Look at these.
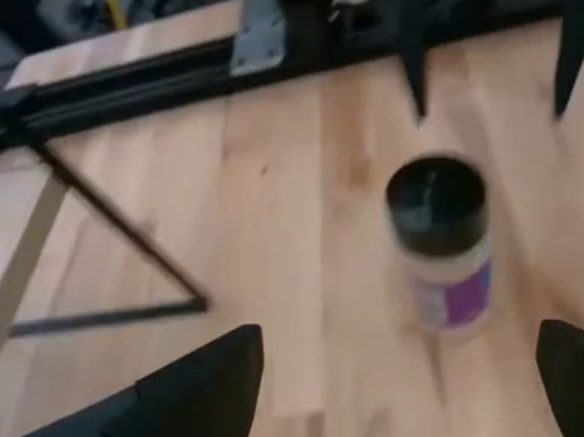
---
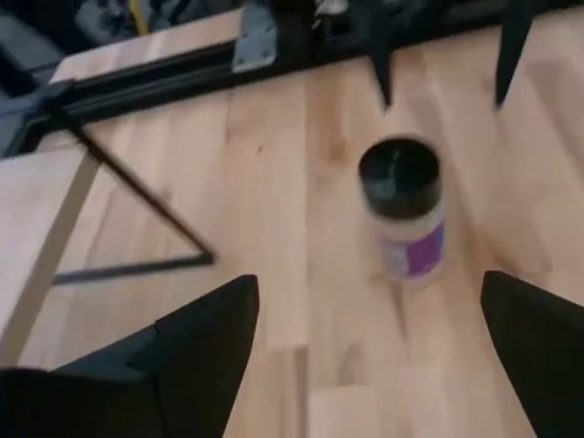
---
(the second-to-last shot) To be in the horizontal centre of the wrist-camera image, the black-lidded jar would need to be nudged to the left.
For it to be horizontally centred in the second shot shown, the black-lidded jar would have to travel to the left.
